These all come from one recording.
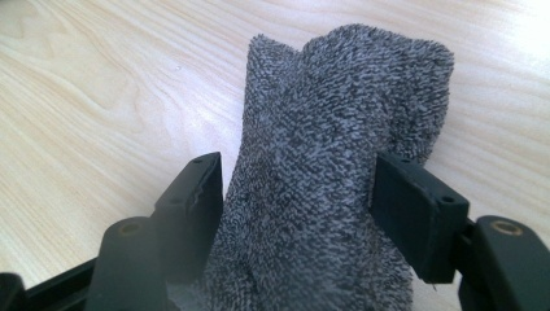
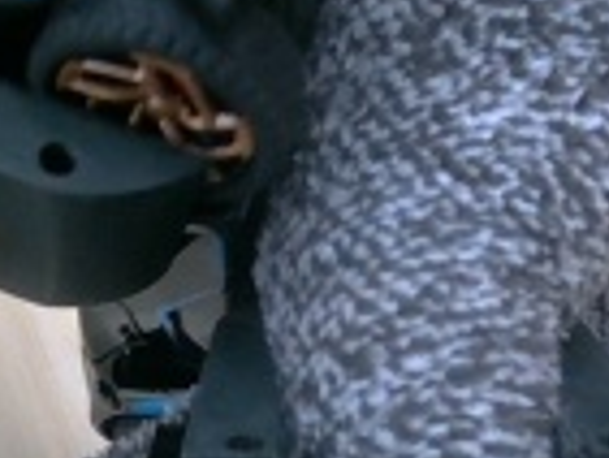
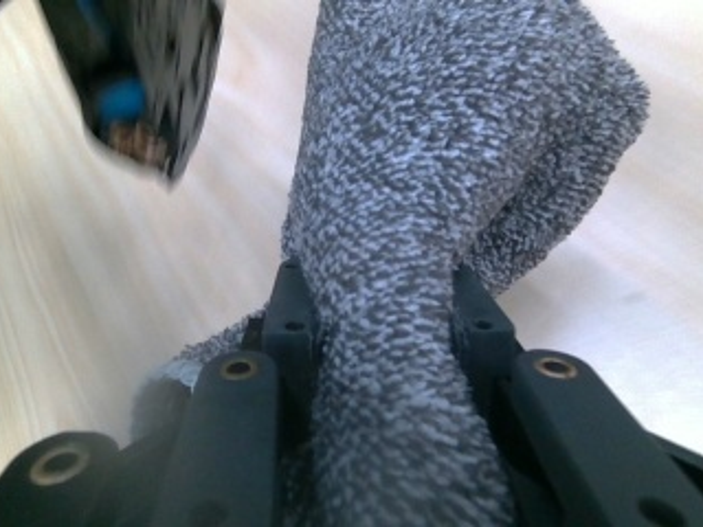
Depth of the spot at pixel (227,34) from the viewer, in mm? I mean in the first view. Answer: About 187mm from the camera.
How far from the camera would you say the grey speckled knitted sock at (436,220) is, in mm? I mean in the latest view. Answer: About 81mm from the camera.
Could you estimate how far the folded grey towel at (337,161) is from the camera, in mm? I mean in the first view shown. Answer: Roughly 80mm.
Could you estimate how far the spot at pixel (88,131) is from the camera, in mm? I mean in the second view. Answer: Maybe 77mm.
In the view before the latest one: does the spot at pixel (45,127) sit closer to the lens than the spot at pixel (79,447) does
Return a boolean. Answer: true
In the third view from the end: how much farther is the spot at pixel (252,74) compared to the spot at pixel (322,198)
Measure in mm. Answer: The spot at pixel (252,74) sits 33mm further back.
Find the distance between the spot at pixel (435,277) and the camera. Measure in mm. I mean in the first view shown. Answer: Roughly 67mm.
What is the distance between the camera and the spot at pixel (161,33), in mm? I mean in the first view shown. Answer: Depth: 196mm.
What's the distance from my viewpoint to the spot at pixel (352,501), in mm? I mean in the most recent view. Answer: Close to 62mm.
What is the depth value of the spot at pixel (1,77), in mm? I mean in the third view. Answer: About 351mm from the camera.
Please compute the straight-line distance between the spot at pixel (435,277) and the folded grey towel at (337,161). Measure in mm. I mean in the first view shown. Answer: Approximately 37mm.
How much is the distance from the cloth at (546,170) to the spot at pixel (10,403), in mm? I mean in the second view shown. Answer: Somewhere around 226mm.
